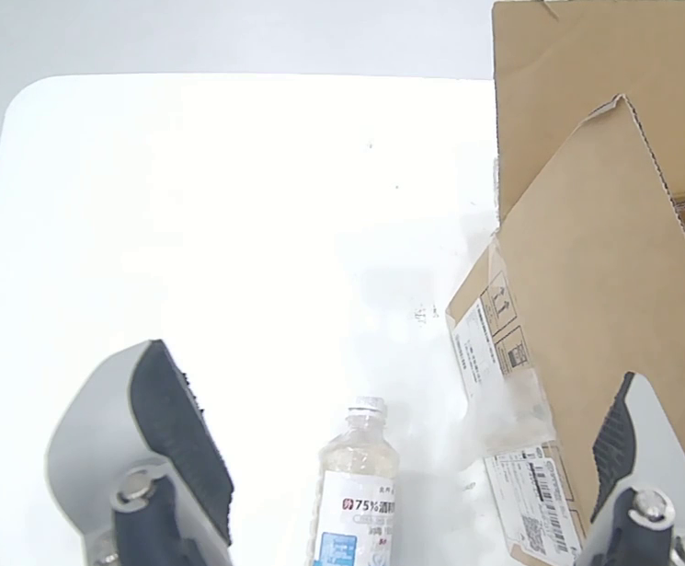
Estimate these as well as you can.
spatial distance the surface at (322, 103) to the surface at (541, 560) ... 0.493 m
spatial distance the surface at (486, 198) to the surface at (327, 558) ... 0.400 m
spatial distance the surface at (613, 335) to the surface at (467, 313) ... 0.187 m
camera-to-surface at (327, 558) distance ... 0.305 m
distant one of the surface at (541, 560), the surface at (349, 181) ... the surface at (349, 181)
